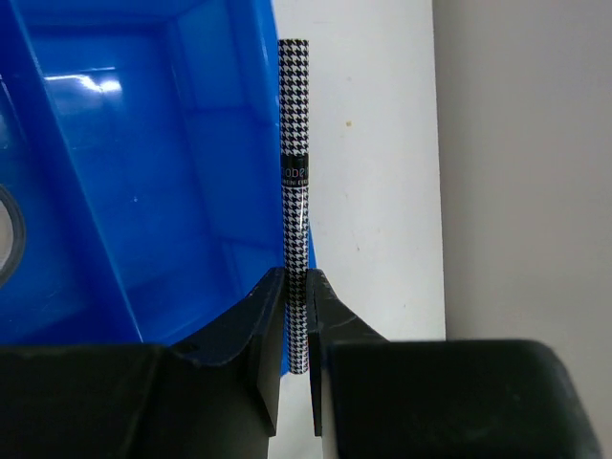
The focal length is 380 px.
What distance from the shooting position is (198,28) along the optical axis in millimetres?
182

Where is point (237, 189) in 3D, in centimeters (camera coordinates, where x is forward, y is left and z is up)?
(21.5, 4.1, 2.6)

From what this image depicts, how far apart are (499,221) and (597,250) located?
10.9cm

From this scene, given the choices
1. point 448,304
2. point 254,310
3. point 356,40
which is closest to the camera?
point 254,310

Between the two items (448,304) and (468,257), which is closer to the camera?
(468,257)

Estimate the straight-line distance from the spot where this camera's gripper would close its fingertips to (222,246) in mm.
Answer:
114

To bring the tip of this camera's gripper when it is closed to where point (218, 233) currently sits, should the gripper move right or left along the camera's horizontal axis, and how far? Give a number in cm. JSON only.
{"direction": "left", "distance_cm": 5.4}

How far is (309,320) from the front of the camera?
0.299 feet

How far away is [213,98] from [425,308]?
40.9 cm

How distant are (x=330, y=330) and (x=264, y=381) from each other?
1.8cm

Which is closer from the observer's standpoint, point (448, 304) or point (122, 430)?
point (122, 430)

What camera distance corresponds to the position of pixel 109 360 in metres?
0.03

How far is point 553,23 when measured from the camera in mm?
369

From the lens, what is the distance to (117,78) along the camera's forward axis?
7.67 inches

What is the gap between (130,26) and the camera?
19.2 centimetres

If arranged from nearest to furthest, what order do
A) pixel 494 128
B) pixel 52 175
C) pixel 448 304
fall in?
pixel 52 175
pixel 494 128
pixel 448 304

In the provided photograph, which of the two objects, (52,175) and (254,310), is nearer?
(254,310)

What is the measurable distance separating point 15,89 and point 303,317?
151 millimetres

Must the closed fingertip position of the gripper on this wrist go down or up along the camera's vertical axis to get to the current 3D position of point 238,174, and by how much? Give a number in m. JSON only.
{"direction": "up", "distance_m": 0.050}

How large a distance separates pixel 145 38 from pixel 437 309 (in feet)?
1.58

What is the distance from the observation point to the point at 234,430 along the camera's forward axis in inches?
2.39

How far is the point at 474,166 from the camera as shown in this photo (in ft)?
1.58

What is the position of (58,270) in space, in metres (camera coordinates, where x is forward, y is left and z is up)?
(0.188, 0.127, -0.018)

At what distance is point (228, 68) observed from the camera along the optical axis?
0.589ft

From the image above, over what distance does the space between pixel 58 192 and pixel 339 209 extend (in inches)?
8.88

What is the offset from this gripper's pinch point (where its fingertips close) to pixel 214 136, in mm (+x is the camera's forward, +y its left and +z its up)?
(60, 47, 72)

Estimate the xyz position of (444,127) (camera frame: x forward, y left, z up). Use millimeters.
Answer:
(485, -176, 140)
